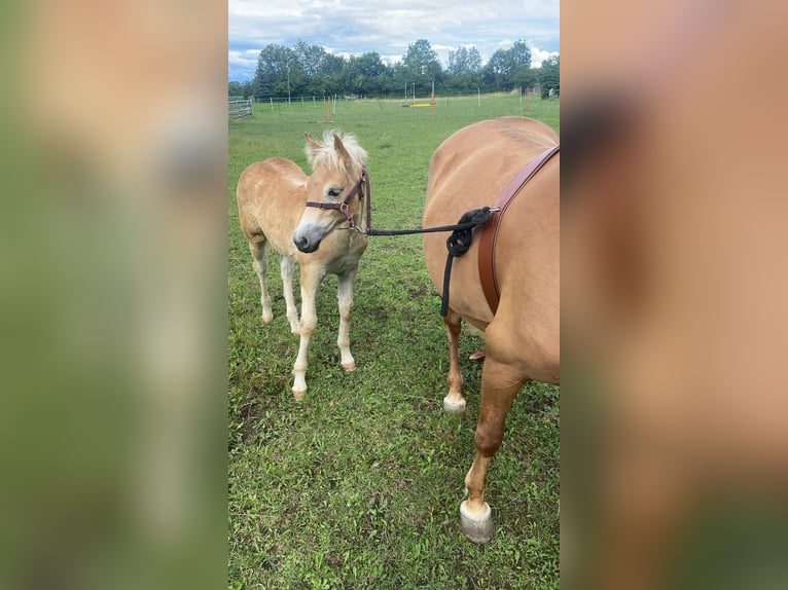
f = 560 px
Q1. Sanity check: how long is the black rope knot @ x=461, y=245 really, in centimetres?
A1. About 34 centimetres

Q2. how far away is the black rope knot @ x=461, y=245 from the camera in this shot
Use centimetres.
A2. About 175 centimetres

